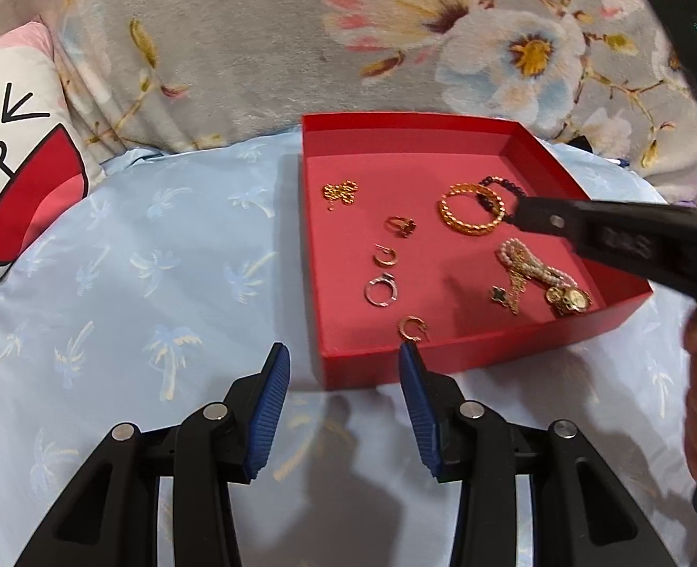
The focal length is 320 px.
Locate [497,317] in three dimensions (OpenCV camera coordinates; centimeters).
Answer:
(10.2, 2.4, 20.5)

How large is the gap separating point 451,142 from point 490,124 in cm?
5.2

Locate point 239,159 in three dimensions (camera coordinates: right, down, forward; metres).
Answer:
(-0.121, -0.137, 0.327)

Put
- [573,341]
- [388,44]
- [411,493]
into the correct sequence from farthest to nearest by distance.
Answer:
[388,44] → [573,341] → [411,493]

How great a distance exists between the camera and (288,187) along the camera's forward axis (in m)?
0.294

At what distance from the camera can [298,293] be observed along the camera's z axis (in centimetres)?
21.5

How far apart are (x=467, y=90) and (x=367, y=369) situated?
37.3 cm

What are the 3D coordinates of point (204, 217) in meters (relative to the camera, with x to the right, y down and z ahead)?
(-0.125, -0.056, 0.258)

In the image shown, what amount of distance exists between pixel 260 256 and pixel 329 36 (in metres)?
0.258

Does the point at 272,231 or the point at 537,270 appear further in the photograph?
the point at 272,231

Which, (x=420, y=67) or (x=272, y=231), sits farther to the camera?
(x=420, y=67)

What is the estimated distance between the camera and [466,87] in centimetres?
33.8

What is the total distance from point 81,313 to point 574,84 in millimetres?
620

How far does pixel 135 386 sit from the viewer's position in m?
0.158

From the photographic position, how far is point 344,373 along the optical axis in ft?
0.491

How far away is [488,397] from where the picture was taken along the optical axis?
0.166 m

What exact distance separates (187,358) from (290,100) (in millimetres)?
321

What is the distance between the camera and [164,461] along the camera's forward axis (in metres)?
0.063

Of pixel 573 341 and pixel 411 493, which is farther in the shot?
pixel 573 341

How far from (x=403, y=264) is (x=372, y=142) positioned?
151mm

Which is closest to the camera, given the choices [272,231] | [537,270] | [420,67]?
[537,270]

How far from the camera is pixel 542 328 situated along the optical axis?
14.8 cm

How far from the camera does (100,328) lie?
0.182 meters
